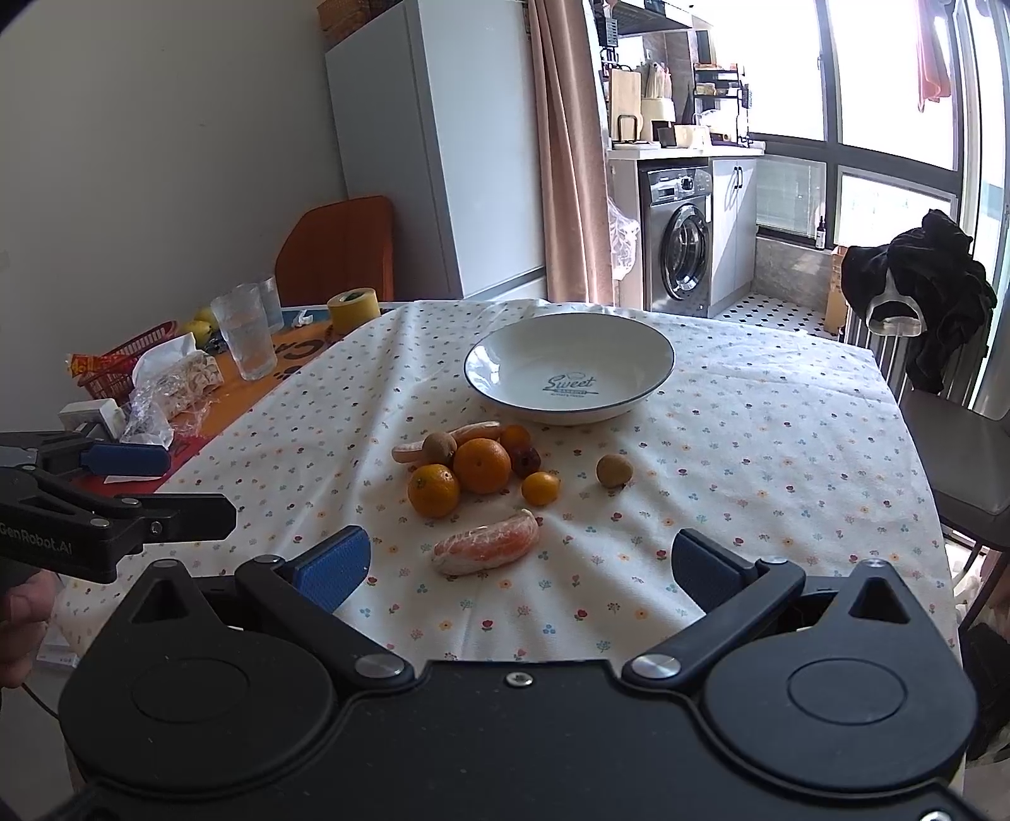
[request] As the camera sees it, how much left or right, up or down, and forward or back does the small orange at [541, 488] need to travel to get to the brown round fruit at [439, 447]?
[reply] 7.7 cm left, 2.9 cm up, 1.3 cm forward
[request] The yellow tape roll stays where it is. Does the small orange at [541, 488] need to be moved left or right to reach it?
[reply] left
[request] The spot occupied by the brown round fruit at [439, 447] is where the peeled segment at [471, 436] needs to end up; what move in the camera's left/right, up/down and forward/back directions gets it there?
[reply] 2.2 cm left, 0.8 cm down, 2.4 cm back
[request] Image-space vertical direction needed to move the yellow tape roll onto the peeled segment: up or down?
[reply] down
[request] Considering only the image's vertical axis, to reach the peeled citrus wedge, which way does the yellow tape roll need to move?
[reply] down
